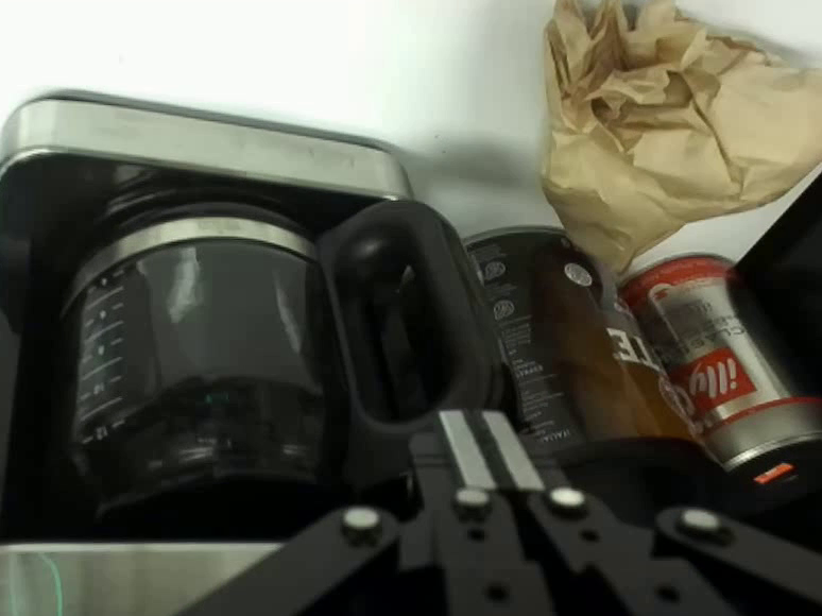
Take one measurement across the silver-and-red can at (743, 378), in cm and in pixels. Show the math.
Actual size ~ 15.6 cm
Opposite edges: (676, 258), (807, 492)
Size in pixels = sqrt((807 - 676)**2 + (492 - 258)**2) = 268 px
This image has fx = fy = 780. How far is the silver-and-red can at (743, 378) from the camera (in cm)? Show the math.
Distance from the camera = focal length * actual size / size in pixels = 780 * 15.6 / 268 = 45.4 cm
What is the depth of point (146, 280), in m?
0.32
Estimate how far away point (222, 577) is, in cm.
22.0
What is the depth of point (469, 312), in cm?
29.1
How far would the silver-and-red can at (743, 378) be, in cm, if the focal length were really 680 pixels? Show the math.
Distance from the camera = focal length * actual size / size in pixels = 680 * 15.6 / 268 = 39.6 cm
